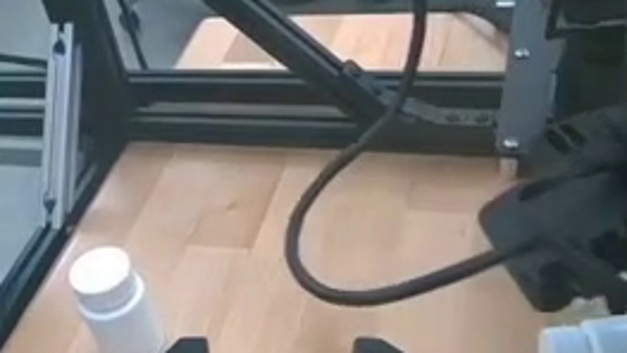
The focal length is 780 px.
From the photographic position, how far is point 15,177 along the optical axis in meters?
0.665

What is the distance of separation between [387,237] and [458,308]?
0.074 metres

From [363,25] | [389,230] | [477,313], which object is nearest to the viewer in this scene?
[477,313]

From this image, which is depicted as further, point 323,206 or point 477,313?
point 323,206

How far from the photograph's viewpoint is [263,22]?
54.2cm

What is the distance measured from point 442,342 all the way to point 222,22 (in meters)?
0.424

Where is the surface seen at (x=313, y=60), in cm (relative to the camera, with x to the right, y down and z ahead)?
(-0.2, -7.8, 55.1)

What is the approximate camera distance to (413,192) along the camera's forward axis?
548 millimetres

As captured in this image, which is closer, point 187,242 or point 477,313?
point 477,313

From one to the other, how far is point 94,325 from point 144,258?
10.5 cm

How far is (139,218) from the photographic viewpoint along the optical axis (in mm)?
560

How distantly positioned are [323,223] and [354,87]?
0.099 meters

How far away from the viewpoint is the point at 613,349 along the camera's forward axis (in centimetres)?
39.5

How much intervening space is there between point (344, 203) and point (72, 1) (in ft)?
0.805

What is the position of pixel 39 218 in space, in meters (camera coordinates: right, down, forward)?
(-0.227, 0.034, 0.618)

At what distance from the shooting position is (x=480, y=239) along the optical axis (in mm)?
505

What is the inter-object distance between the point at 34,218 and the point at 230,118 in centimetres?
18.3

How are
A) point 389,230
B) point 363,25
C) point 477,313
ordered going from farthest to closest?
point 363,25 > point 389,230 > point 477,313

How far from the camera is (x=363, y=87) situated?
1.836 ft

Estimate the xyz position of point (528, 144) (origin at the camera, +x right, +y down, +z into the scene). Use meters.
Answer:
(0.135, -0.019, 0.527)

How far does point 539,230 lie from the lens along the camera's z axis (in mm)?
315

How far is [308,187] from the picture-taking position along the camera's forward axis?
561mm

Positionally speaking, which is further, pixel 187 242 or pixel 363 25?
pixel 363 25
